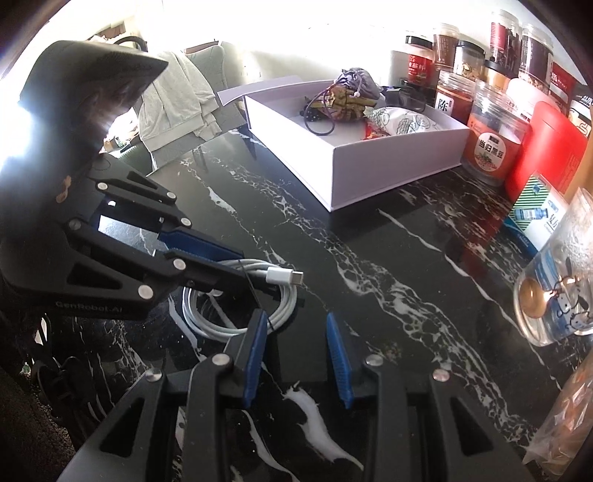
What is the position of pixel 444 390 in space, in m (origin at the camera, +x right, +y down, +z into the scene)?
(0.053, 0.047, 0.057)

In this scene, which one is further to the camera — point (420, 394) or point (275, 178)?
point (275, 178)

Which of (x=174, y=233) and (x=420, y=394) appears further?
(x=174, y=233)

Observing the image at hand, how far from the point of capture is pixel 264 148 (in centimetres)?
27.2

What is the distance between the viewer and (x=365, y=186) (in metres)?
0.187

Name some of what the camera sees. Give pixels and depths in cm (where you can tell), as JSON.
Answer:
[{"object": "cable", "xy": [275, 276]}, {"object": "open white box", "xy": [390, 164], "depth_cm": 18.0}]

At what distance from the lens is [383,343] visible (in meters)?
0.126

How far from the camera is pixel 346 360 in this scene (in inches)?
3.16

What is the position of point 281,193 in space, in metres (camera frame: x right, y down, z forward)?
(-0.013, -0.060, 0.212)

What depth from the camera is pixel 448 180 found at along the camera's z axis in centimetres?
21.7

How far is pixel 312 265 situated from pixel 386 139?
0.119m

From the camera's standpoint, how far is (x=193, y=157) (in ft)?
0.926

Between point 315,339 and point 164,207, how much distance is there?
12.8 cm

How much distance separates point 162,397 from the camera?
5.4 centimetres

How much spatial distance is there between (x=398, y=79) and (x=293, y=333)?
456 mm

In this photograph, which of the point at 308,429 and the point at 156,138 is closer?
the point at 308,429

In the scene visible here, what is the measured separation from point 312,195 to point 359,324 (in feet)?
0.411

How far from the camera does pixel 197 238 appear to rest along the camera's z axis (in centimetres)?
13.4
